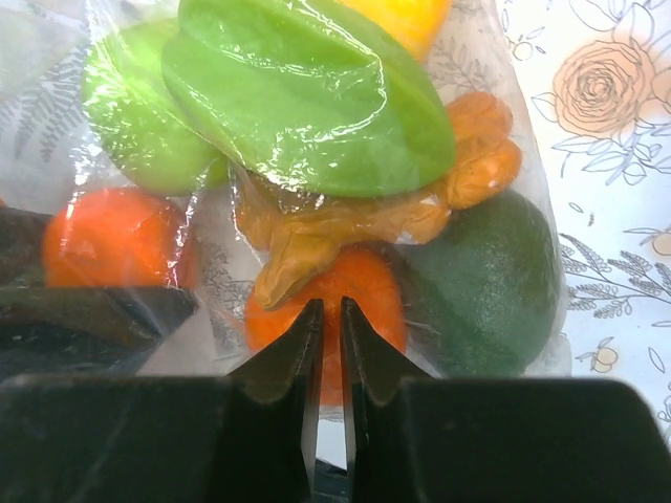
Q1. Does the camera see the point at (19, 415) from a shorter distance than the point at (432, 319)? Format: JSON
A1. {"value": true}

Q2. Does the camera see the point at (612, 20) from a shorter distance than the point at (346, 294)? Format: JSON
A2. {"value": false}

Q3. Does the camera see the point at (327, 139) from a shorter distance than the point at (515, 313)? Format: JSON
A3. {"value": true}

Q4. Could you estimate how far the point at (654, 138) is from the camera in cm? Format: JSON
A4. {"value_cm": 18}

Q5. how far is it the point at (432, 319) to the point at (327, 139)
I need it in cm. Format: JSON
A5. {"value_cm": 8}

